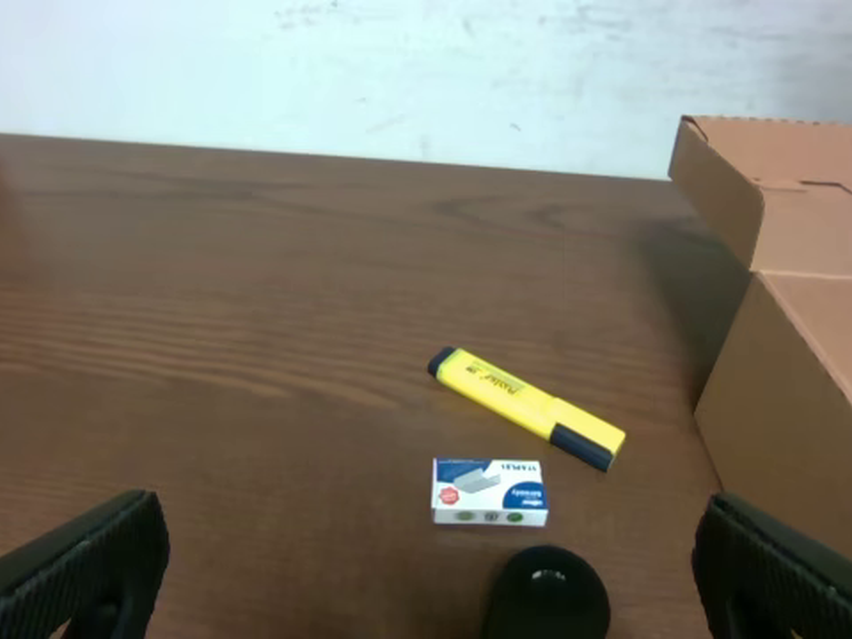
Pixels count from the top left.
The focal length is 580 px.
<question>How far forward until the jaws are level with the yellow highlighter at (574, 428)?
A) 0.38 meters
B) 1.71 meters
C) 0.80 meters
D) 0.18 meters</question>
<answer>D</answer>
<question>Determine the left-right offset of the yellow highlighter from the fingertips.
A) 0.08 meters left
B) 0.08 meters right</question>
<answer>B</answer>
